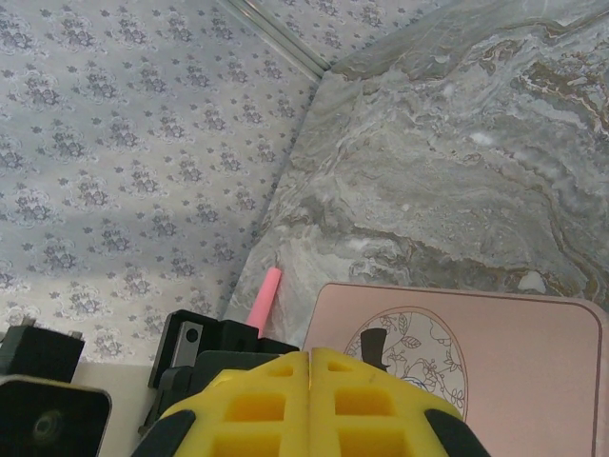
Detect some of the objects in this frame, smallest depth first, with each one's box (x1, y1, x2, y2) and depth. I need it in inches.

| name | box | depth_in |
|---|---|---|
| pink rectangular board | [304, 284, 609, 457] | 8.2 |
| pink stick | [246, 268, 282, 337] | 22.0 |

